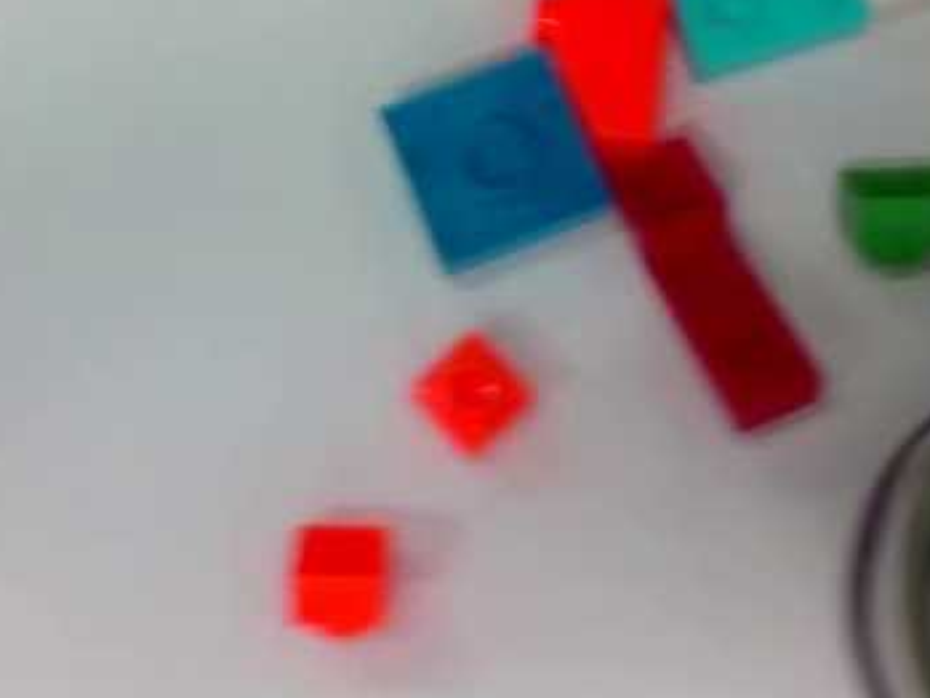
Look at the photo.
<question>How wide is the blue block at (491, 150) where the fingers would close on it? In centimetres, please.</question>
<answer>3.1 cm</answer>
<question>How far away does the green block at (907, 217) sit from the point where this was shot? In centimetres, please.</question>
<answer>26.6 cm</answer>
